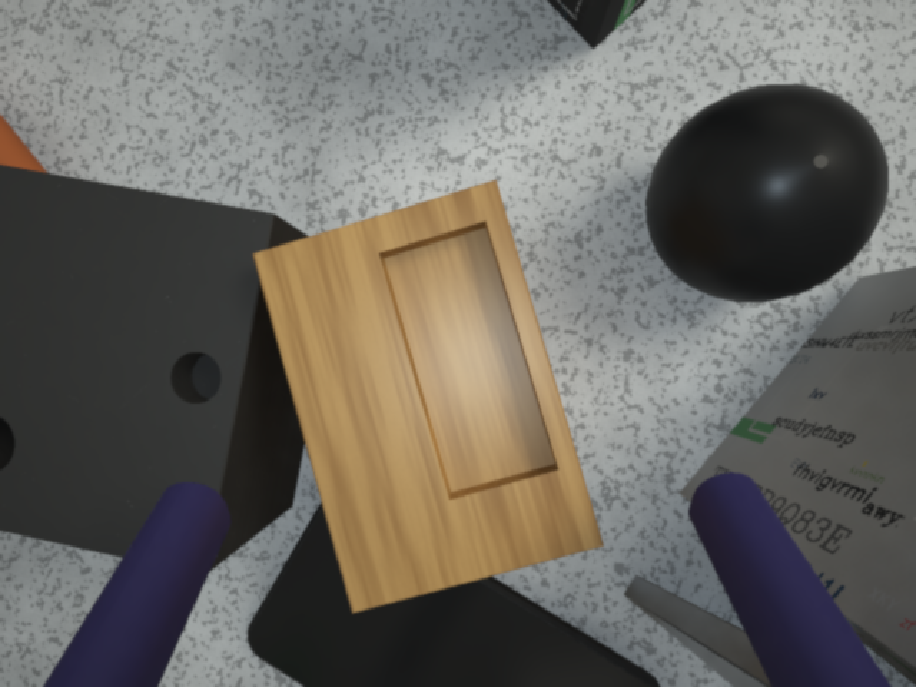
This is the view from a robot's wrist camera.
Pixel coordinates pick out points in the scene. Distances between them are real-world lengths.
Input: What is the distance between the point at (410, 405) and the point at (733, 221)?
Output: about 10.2 centimetres
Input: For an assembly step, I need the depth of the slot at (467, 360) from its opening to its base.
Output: about 0.7 centimetres
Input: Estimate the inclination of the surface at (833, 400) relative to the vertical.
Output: about 0°
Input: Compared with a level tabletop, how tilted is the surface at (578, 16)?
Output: about 90°
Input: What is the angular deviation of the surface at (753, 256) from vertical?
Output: about 40°
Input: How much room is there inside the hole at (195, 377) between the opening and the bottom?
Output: about 1.1 centimetres
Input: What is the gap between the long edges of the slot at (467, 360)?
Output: about 2.8 centimetres
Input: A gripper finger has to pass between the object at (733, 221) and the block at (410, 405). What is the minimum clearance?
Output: about 4.9 centimetres
